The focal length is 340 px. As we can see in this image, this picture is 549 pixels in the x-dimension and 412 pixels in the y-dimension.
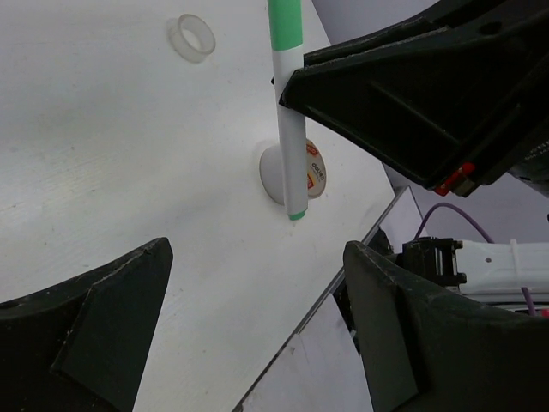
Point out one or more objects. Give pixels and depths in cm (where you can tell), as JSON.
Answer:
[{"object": "table", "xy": [103, 154], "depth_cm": 30.0}, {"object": "translucent ring", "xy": [192, 37]}]

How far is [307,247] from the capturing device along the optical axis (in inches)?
18.66

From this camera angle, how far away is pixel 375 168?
0.674 m

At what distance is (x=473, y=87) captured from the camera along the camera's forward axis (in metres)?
0.131

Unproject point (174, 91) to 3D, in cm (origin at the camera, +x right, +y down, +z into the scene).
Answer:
(-10.3, -13.0, 36.9)

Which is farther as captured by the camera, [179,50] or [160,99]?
[179,50]

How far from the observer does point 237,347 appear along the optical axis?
1.174 feet

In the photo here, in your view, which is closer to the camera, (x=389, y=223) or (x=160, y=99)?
(x=160, y=99)

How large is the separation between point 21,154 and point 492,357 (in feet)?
1.017

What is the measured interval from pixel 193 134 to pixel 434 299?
337mm

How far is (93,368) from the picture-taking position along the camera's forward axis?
85mm

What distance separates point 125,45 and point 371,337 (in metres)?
0.358

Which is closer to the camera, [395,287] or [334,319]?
[395,287]

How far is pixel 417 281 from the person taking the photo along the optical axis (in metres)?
0.094

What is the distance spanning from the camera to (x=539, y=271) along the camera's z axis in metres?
0.401

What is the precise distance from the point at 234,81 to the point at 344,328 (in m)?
0.379

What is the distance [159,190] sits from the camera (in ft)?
1.089

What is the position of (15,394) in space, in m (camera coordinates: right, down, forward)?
(-0.048, 0.035, 0.063)
